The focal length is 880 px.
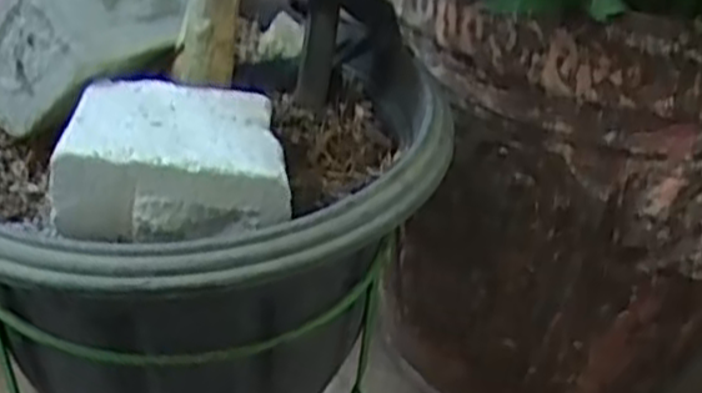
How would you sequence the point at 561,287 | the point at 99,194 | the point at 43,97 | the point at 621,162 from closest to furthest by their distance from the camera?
the point at 99,194 < the point at 43,97 < the point at 621,162 < the point at 561,287

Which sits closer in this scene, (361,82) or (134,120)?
(134,120)

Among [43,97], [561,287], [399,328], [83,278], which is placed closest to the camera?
[83,278]

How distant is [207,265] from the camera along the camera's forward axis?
0.461m

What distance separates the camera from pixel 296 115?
685mm

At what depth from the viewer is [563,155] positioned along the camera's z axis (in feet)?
2.329

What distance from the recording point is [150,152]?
49.8cm

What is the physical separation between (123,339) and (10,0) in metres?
0.222

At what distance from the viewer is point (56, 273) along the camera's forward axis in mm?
452

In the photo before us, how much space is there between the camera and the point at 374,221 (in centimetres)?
49.6

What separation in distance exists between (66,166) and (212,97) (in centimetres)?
10.7

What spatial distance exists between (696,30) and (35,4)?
449 mm

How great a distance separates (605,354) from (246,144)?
0.503 meters

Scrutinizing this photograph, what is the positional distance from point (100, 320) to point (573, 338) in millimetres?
488

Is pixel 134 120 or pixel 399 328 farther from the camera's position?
pixel 399 328

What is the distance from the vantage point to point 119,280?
45.4 cm

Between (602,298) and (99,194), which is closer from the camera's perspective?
(99,194)

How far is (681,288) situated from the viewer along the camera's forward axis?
2.598 feet

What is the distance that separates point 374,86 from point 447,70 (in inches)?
3.58

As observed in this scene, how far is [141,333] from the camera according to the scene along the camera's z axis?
0.526 metres

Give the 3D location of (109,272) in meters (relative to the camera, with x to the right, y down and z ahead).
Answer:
(-0.124, 0.039, 0.455)

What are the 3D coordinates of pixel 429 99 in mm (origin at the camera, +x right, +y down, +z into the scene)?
(55, -68, 615)

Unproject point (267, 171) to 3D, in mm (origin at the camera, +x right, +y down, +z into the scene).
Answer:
(-46, -14, 492)
